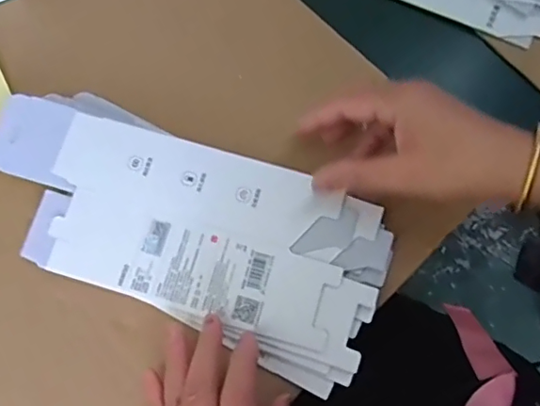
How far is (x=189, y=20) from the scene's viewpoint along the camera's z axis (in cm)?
46.6

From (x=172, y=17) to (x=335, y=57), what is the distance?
0.15m

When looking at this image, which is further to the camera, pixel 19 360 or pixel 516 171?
pixel 19 360

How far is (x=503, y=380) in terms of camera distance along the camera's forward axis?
0.43 metres

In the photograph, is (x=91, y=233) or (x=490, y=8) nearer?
(x=91, y=233)

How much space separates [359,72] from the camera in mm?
450

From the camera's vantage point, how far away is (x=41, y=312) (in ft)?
1.30

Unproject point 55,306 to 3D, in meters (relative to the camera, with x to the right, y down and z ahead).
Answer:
(-0.158, 0.076, 0.396)

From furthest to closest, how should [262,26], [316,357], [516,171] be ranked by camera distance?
[262,26] > [316,357] > [516,171]

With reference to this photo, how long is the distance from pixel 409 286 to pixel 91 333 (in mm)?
853

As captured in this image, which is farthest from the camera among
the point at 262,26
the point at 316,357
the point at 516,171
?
the point at 262,26

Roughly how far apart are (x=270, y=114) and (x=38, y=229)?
212 millimetres

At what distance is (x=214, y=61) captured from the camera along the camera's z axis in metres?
0.47

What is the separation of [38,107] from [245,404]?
10.58 inches

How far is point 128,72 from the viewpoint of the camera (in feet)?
1.53

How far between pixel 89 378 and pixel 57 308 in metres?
0.06

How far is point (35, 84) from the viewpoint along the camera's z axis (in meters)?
0.45

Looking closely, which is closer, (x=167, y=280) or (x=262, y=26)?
(x=167, y=280)

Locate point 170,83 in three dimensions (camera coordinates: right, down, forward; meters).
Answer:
(-0.088, -0.107, 0.470)

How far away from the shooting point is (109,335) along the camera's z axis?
0.39m

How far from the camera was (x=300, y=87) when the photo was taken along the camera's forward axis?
0.46 meters

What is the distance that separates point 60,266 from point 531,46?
0.43 metres

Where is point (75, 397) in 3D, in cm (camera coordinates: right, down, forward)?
(-13.6, 13.6, 38.1)
